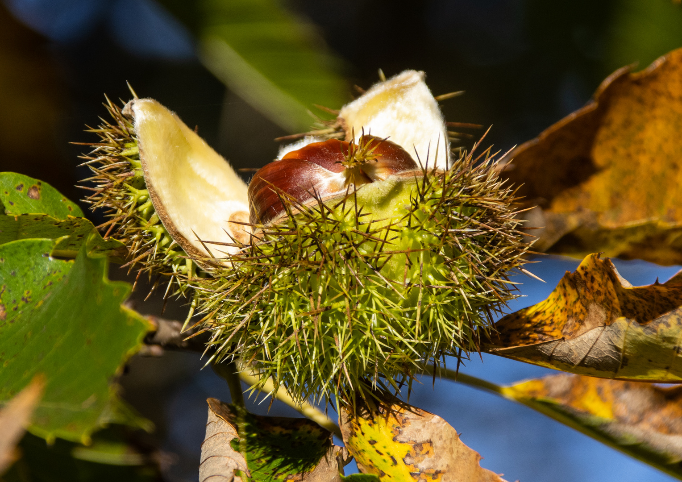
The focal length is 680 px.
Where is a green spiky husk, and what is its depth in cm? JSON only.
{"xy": [369, 283], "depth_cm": 10.1}
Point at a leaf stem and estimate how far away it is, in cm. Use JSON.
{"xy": [465, 379], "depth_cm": 13.2}
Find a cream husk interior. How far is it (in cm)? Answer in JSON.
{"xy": [188, 182], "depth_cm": 13.7}
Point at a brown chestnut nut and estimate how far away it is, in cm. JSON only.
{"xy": [325, 173], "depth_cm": 11.2}
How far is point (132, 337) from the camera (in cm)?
8.4
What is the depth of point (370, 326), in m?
0.099
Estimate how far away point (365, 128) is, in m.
0.145
